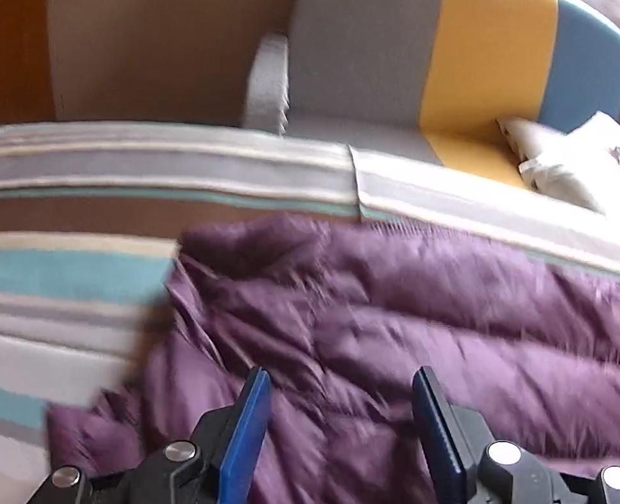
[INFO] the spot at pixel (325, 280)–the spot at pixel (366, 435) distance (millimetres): 67
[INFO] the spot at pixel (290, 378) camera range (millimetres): 142
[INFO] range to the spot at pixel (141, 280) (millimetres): 234
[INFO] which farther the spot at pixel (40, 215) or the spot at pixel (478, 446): spot at pixel (40, 215)
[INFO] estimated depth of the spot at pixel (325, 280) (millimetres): 168
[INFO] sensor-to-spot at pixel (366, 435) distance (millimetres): 127
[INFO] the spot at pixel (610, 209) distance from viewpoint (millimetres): 591
